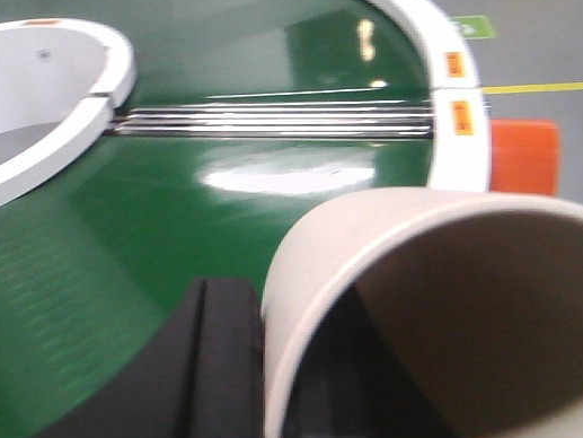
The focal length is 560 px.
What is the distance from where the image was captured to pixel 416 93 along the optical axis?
33.07 inches

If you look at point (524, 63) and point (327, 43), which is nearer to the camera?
point (327, 43)

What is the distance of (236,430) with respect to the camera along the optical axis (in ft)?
0.26

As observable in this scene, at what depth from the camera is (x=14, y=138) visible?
1.20 meters

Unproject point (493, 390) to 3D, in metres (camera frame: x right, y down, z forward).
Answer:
(0.054, 0.046, 0.157)

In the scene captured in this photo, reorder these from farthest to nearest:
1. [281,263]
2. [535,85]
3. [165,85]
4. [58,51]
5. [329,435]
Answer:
[535,85] → [58,51] → [165,85] → [281,263] → [329,435]

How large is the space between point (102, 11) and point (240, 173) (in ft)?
2.40

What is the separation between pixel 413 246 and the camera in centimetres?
18.2

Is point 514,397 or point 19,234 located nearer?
point 514,397

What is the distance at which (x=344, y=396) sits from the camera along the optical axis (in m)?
0.08

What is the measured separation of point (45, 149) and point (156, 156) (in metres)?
0.14

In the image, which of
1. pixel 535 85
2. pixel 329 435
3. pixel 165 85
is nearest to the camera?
pixel 329 435

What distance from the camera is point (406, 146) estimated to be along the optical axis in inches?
29.14

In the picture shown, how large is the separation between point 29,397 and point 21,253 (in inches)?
7.75

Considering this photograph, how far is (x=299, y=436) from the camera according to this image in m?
0.08

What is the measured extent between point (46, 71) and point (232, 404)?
1211 millimetres

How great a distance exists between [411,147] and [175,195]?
313 mm

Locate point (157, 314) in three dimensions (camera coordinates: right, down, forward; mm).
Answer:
(-133, 94, 560)

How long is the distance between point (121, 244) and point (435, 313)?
518 millimetres

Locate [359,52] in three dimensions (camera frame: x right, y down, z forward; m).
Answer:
(0.117, -0.286, 0.947)

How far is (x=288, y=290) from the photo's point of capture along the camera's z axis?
0.11 metres

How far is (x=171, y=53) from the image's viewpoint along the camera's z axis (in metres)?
1.02

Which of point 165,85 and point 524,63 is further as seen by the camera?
point 524,63
